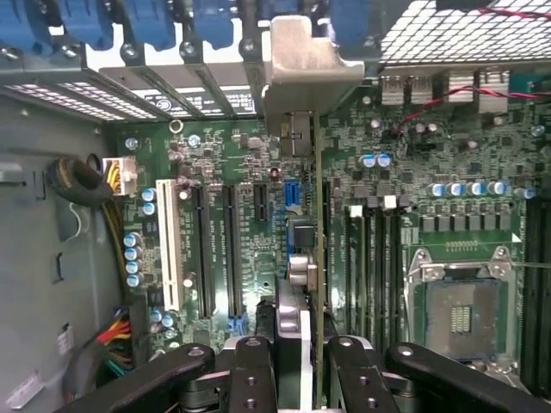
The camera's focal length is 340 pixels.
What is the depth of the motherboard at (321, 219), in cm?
23.1
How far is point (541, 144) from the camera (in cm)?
22.5
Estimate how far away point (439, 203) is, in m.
0.23
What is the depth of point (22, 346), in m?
0.15
